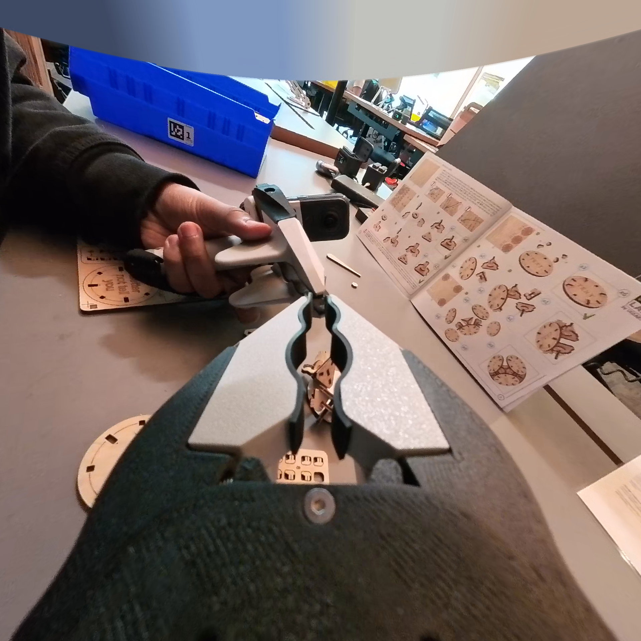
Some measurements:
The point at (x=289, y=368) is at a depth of 86 mm.
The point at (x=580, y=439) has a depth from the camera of 326 mm.
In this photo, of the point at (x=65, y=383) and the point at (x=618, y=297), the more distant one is the point at (x=618, y=297).
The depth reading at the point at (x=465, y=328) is 343 mm.
